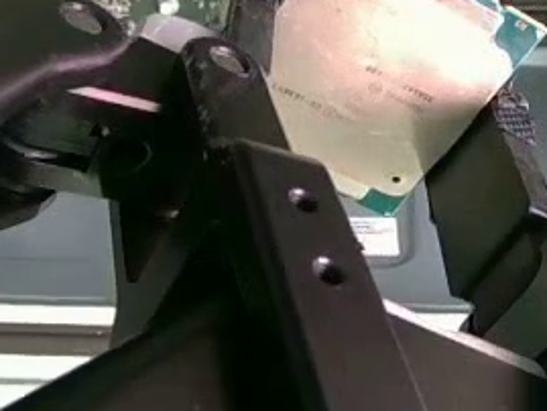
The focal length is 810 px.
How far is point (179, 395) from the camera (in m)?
0.068
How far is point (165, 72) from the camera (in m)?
0.116
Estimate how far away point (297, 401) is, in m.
0.066
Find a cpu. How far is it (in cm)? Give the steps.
Pixel: (381, 64)
Opposite edges: (276, 15), (469, 124)
Size in pixels = sqrt((469 - 276)**2 + (124 - 15)**2) = 222 px
True size ~ 4.2 cm
Depth = focal length * true size / size in pixels = 810 * 4.2 / 222 = 15.3 cm
